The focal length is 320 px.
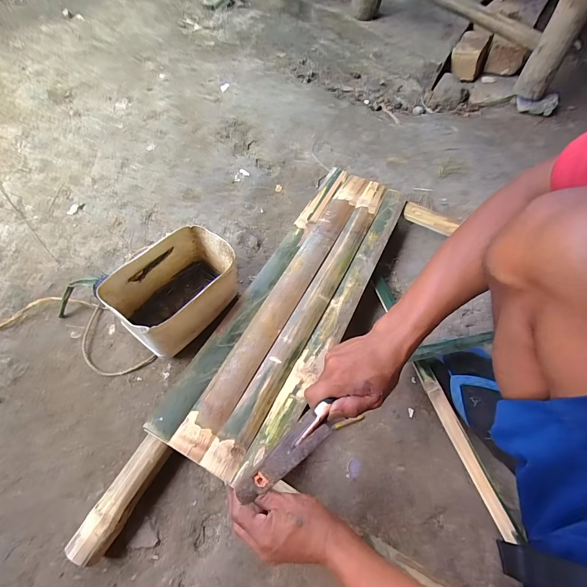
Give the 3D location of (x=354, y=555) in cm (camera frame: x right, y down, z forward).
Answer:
(6.1, 25.9, 32.0)

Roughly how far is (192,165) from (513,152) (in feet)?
2.91

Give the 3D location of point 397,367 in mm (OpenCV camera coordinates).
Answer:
(120, 85, 372)

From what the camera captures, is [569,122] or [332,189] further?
[569,122]

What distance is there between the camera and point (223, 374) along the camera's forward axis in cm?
47.4

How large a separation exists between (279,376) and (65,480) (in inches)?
13.14

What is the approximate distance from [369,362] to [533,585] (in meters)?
0.26

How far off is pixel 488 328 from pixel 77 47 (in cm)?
131.7

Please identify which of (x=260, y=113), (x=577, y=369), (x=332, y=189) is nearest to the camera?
(x=577, y=369)

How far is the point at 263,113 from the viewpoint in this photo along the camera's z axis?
34.13 inches

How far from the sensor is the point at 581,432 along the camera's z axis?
0.870ft

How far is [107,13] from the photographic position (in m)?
1.04

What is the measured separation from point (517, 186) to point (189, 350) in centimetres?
51.1

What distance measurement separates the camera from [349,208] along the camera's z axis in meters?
0.66

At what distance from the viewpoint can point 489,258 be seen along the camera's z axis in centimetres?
28.8

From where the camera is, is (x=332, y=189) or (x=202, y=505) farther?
(x=332, y=189)

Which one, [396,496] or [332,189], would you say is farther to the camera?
[332,189]

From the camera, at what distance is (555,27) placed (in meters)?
0.85

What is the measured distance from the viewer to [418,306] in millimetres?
380

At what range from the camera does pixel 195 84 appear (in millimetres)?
923

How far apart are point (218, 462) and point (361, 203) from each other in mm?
523

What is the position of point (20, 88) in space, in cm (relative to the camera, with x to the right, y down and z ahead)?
(-72.0, -54.1, 85.5)

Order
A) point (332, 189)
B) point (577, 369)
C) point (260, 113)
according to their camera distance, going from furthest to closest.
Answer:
1. point (260, 113)
2. point (332, 189)
3. point (577, 369)
